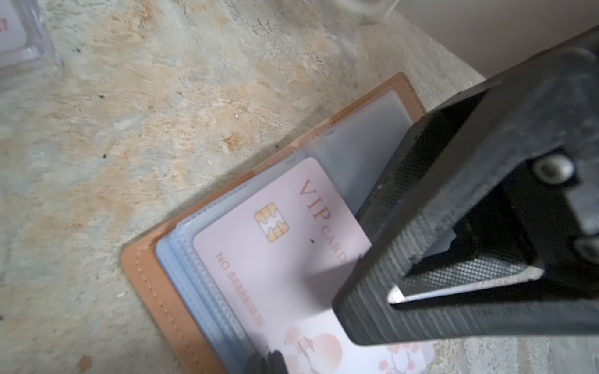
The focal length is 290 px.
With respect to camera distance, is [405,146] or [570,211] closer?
[570,211]

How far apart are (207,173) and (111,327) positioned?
54mm

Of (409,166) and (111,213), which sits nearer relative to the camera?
(111,213)

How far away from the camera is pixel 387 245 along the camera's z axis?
8.9 centimetres

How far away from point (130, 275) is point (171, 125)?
2.00 inches

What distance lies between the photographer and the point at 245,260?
0.099 m

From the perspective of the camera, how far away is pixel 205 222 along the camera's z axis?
0.318 feet

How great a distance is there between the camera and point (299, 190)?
11.6 centimetres

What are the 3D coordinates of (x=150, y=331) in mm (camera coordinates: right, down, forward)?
(-44, 40, 81)

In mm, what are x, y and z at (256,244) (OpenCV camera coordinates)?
(-16, 19, 102)

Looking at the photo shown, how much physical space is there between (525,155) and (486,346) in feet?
0.460

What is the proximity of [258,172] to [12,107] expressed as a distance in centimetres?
7.9

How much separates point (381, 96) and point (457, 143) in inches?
3.60

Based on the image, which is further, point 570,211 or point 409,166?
point 409,166

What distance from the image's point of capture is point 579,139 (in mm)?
81

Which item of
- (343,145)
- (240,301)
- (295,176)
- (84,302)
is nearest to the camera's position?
(84,302)

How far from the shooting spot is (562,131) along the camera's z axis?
0.264ft

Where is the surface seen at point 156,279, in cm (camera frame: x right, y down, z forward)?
(-4.4, 2.7, 8.6)

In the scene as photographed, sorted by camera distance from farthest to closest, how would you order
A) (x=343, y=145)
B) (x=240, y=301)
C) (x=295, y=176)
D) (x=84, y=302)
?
(x=343, y=145) → (x=295, y=176) → (x=240, y=301) → (x=84, y=302)

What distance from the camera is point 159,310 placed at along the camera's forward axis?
0.274 ft

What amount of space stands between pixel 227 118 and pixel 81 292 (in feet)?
0.246

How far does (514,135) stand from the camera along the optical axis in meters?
0.080

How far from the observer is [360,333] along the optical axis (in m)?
0.093
